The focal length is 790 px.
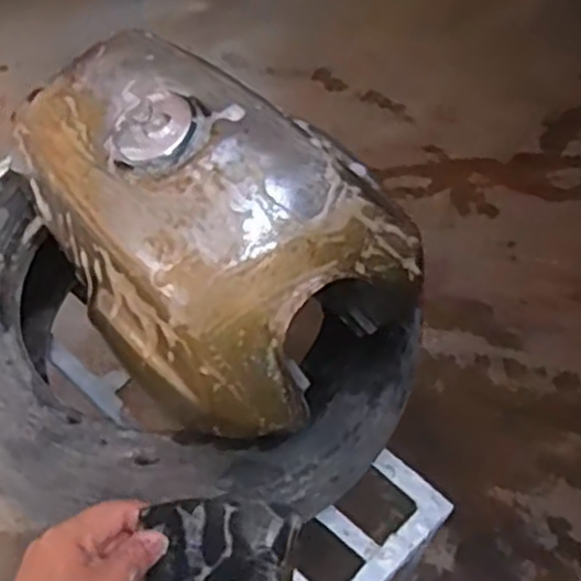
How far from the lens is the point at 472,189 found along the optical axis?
192.9cm

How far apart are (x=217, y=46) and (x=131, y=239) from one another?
5.519 feet

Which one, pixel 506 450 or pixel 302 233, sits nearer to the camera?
pixel 302 233

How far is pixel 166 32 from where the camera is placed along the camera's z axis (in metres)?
2.189

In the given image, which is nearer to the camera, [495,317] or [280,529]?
[280,529]

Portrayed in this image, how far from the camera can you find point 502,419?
165.9 cm

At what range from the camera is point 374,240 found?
2.100ft

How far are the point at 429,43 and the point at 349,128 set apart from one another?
323mm

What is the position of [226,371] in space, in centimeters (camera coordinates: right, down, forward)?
(-5.1, 6.4, 62.0)

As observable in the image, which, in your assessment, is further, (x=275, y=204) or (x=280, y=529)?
(x=275, y=204)

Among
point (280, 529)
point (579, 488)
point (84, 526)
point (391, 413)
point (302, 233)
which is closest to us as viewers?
point (84, 526)

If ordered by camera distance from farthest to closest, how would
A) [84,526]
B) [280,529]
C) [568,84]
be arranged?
[568,84], [280,529], [84,526]

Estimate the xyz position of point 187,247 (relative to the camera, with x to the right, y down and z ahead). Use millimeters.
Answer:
(-80, -34, 610)

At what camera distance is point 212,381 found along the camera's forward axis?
0.625m

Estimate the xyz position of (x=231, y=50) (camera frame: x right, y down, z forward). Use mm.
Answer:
(-165, -653, 2181)

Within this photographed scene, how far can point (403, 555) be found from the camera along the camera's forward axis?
0.879m

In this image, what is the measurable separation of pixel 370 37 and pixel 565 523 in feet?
4.268

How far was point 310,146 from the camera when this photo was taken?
0.645m

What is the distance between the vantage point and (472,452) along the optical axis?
160.7 centimetres

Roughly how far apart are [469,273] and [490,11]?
2.642 feet

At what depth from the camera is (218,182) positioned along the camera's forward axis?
622mm

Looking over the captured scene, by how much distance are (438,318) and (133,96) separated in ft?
3.729

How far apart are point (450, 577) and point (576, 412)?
428 mm
